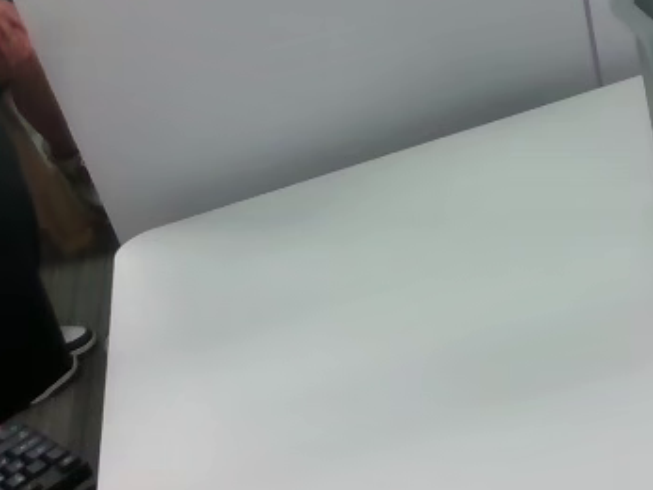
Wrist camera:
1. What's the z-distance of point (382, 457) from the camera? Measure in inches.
22.1
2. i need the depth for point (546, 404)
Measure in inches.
21.9
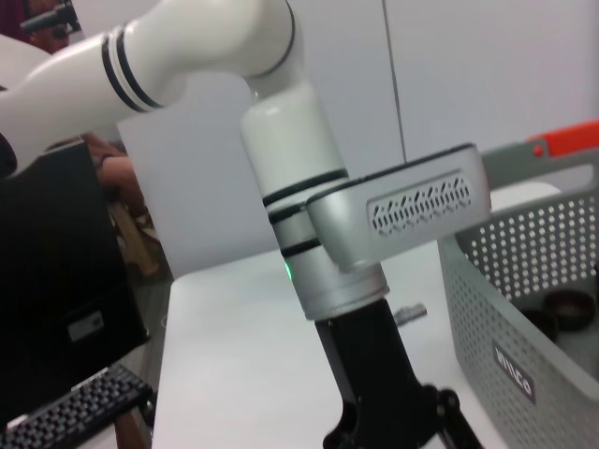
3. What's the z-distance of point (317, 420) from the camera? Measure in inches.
20.8
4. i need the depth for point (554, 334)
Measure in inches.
21.3
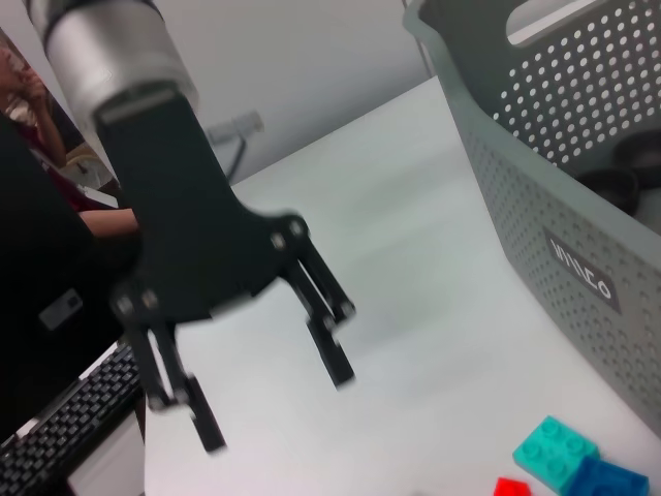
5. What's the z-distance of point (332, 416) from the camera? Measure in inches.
16.7
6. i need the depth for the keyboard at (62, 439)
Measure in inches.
33.3
